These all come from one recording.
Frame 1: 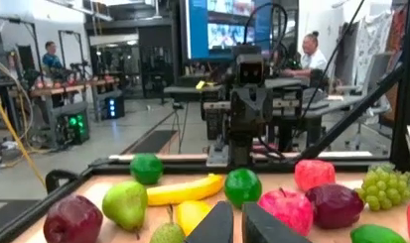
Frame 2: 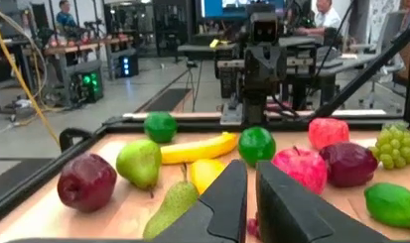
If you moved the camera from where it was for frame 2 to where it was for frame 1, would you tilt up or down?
up
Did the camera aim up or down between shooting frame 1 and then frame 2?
down
